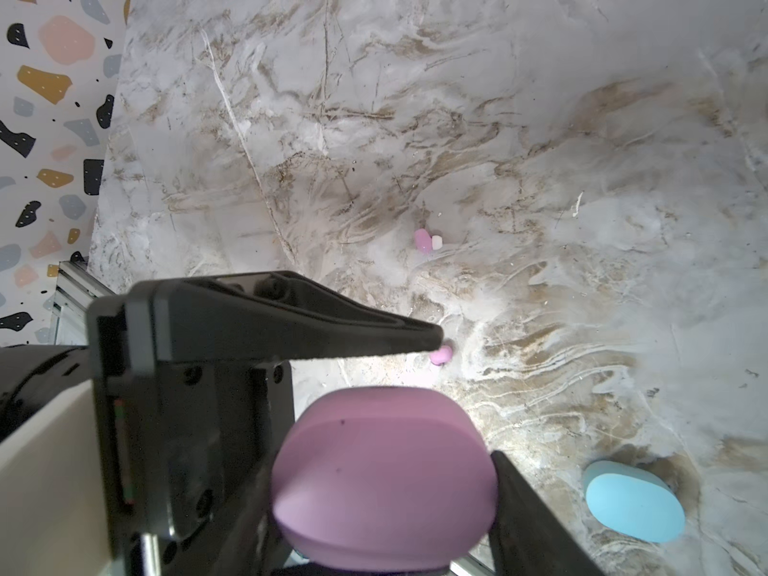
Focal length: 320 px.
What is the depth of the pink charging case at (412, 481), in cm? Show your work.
Actual span ≈ 5.9 cm
Edges: (271, 481), (498, 481)
Span in the image = 498 − 271 = 227 px
Depth = focal length × actual span / span in the image = 320 × 5.9 / 227 = 8.3 cm
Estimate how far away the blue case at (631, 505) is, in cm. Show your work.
Actual span ≈ 4.6 cm
Edges: (622, 533), (644, 470)
Span in the image = √((644 − 622)² + (533 − 470)²) = 67 px
Depth = focal length × actual span / span in the image = 320 × 4.6 / 67 = 22.0 cm
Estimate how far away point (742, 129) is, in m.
0.218
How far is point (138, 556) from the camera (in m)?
0.102
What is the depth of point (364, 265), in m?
0.330
